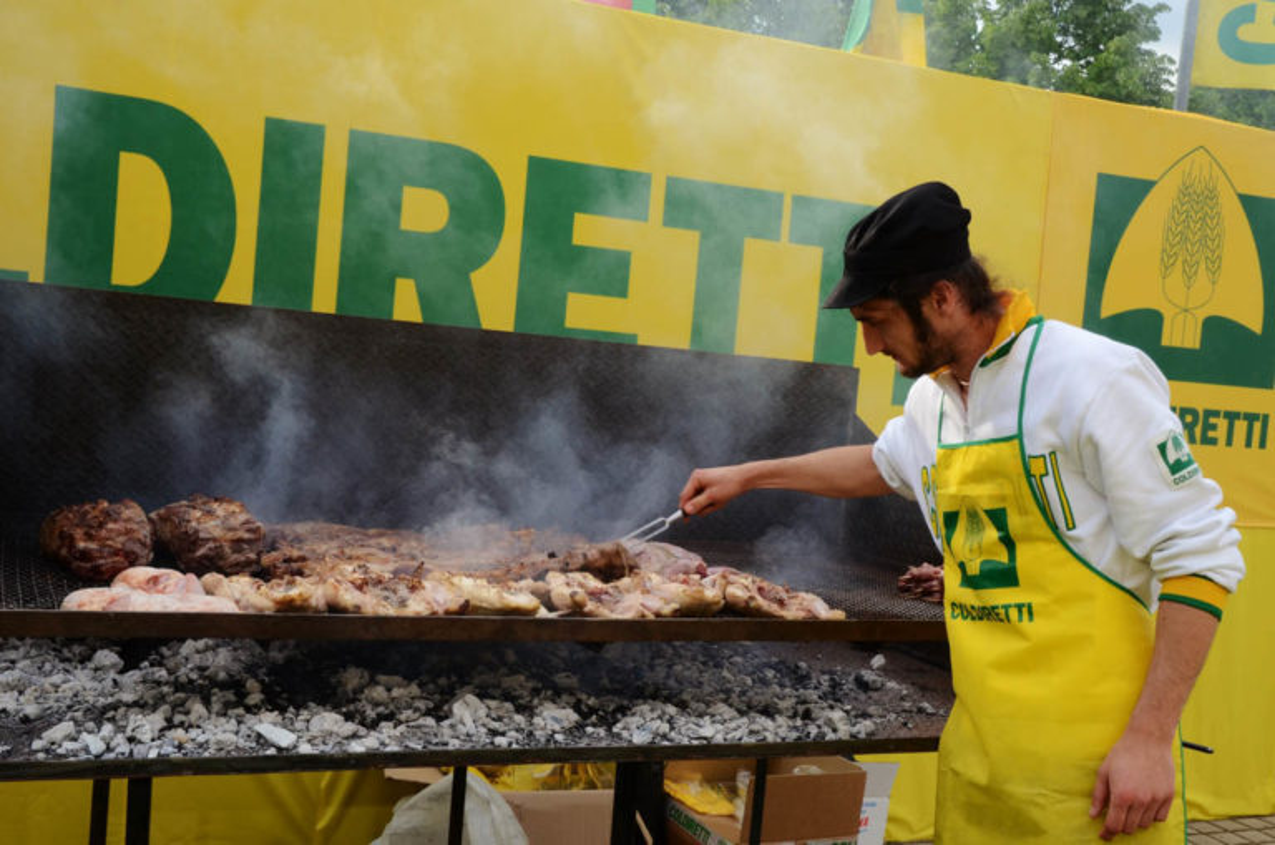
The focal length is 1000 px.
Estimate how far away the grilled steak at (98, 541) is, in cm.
305.1
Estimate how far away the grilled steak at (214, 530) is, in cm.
320.3
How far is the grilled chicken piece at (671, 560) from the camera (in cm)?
354.7
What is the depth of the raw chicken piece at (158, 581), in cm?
285.0
